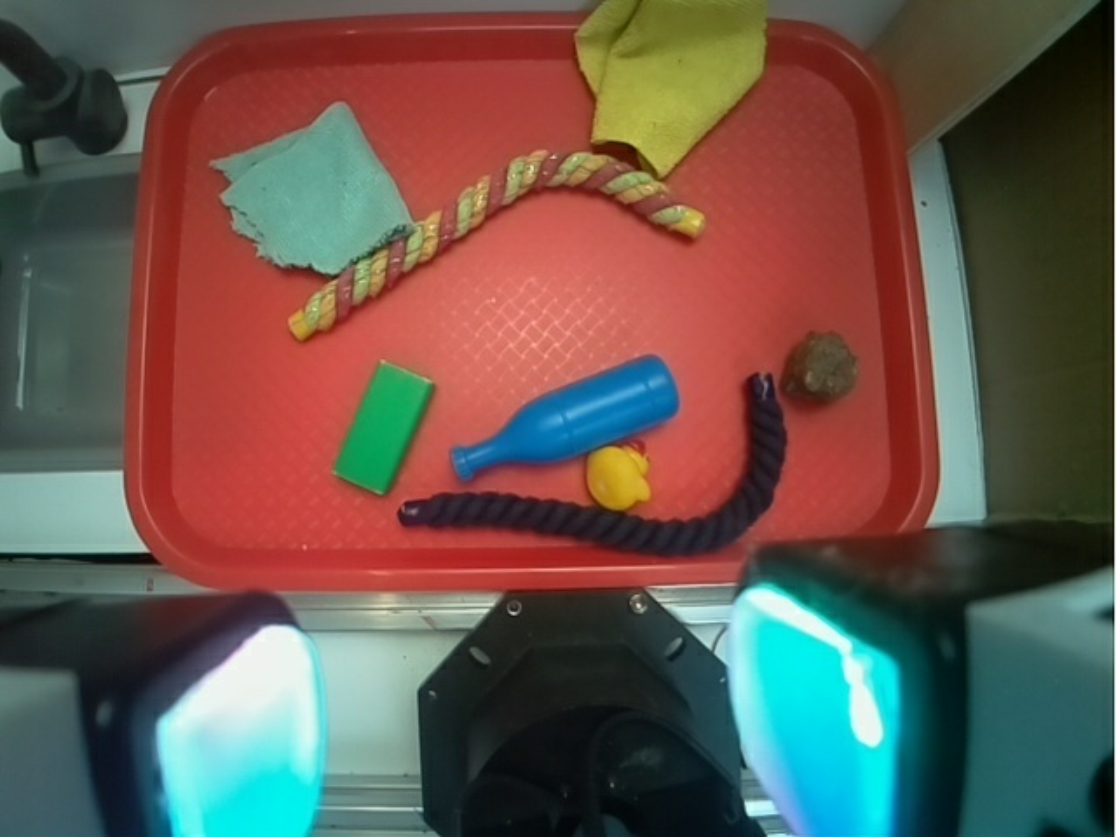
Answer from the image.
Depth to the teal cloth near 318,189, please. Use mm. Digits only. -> 299
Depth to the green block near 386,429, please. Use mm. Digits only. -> 286
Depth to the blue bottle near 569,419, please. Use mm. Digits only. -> 276
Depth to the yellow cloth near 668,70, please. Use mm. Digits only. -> 296
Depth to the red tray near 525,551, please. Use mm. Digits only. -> 287
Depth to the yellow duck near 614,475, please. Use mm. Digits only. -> 282
